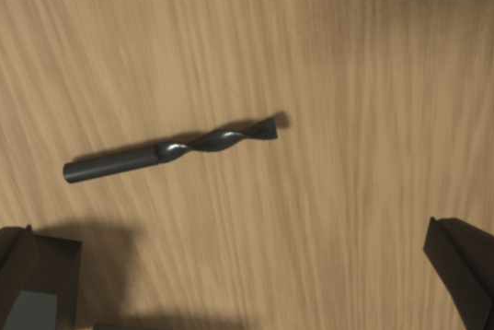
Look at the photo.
**What's the move from fingertips to the block near [42, 314], per gripper axis?**
left by 9.5 cm, down by 10.1 cm, forward by 6.8 cm

**fingertips—the drill bit distance?**
about 11.3 cm

**Where is the point at [449, 326] left-right relative to the gripper fingers, and how far?**
right by 14.8 cm

**Checking alignment with the point at [103, 66]: does the arm go left or right?**
left

**left or right to line up w/ the point at [74, 307]?**
left

**how far do the fingers have to go forward to get to the point at [74, 307]**
about 10.3 cm

